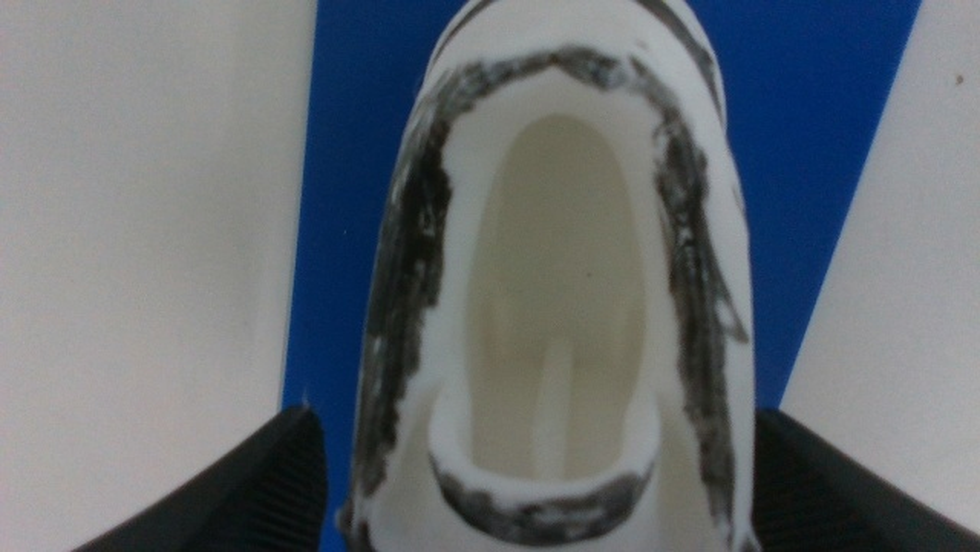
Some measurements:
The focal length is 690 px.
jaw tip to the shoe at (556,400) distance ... 29 millimeters
